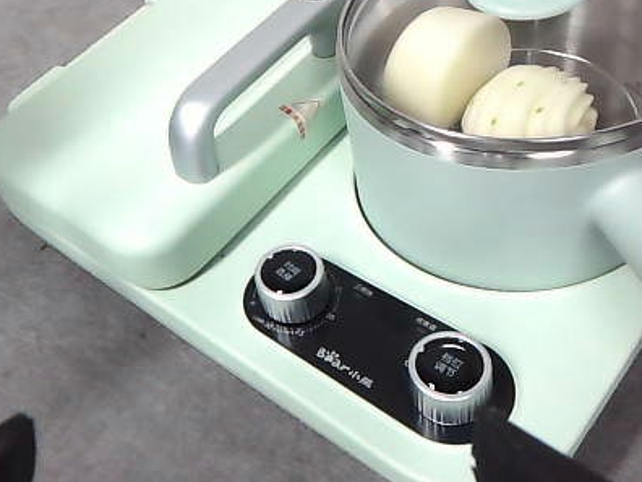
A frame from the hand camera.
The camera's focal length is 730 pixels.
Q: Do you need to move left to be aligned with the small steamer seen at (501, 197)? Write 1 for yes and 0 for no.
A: 0
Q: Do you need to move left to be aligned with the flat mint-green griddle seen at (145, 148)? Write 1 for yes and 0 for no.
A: 1
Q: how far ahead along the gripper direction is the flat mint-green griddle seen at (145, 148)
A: 278 mm
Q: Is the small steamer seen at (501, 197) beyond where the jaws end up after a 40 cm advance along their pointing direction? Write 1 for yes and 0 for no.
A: 0
